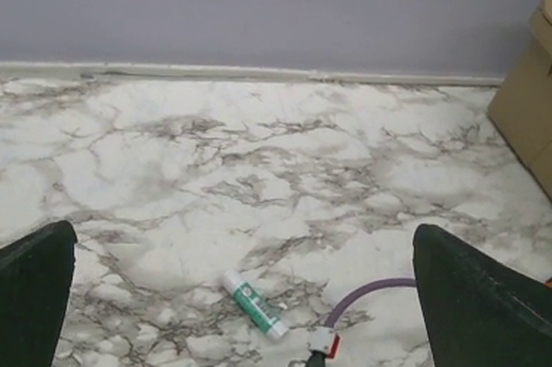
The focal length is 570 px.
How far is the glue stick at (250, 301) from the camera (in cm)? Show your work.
Physical span ≈ 7.9 cm
Edges: (225, 273), (281, 336)
Span in the image = √((281 − 225)² + (336 − 273)²) = 84 px
Distance from the camera = focal length × physical span ÷ span in the image = 570 × 7.9 ÷ 84 = 53.6 cm
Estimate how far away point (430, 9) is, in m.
0.743
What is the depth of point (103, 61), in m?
0.705
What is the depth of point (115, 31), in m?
0.676
